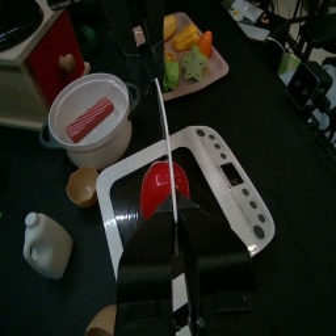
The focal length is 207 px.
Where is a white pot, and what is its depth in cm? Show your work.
Location: (105, 149)
Endpoints: (54, 101), (130, 137)
Size in the image = √((130 − 54)² + (137 − 101)²) = 84 px
Physical size ≈ 11.2 cm
Depth = focal length × physical size / size in the image = 207 × 11.2 / 84 = 27.6 cm
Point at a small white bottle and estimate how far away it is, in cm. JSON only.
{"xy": [46, 247], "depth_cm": 19.5}
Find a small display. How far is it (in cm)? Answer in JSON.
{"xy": [231, 173], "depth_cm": 23.3}
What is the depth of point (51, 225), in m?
0.199
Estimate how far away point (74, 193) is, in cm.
24.7
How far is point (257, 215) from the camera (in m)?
0.212
